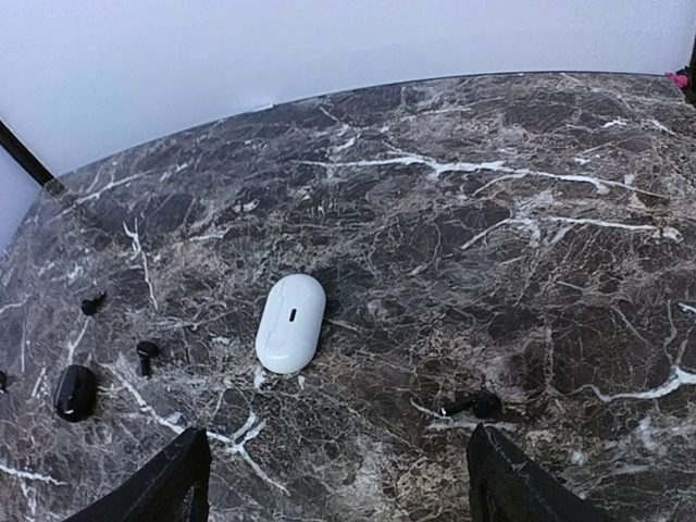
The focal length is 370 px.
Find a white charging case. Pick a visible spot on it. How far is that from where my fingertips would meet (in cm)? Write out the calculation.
Where the fingertips would meet: at (338, 451), depth ≈ 9.4 cm
White charging case: at (294, 310), depth ≈ 22.6 cm
Forward = object depth - fingertip depth = 22.6 - 9.4 = 13.2 cm
Right of the fingertips ≈ -2.7 cm
Down from the fingertips ≈ -2.2 cm
Straight-line distance = sqrt(forward^2 + right^2 + down^2) = sqrt(13.2^2 + (-2.7)^2 + (-2.2)^2) = 13.7 cm
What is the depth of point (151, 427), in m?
0.235
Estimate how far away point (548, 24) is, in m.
0.296
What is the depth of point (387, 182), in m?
0.295
